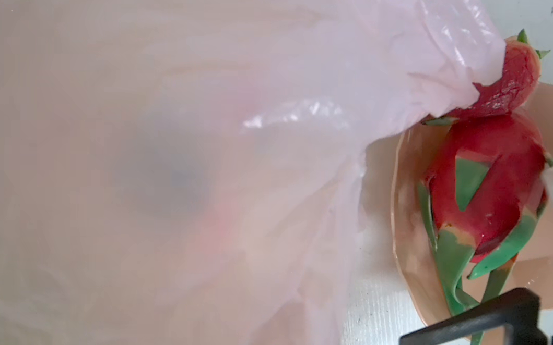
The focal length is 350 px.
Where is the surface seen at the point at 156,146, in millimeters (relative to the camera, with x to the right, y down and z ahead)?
(-82, -15, 253)

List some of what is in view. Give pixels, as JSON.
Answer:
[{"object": "red-and-green dragon fruit", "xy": [486, 185]}, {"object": "peach plate", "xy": [406, 228]}]

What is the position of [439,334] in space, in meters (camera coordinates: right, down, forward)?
(0.092, 0.086, 0.181)

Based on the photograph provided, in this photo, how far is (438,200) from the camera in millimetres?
267

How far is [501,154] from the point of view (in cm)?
24.2

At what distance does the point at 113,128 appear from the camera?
24.5cm

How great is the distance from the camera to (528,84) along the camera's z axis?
0.235 metres

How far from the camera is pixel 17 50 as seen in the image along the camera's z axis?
229mm

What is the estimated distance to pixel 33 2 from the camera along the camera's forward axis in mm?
233

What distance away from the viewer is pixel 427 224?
11.21 inches

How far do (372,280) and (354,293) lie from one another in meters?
0.021

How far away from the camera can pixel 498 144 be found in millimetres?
244
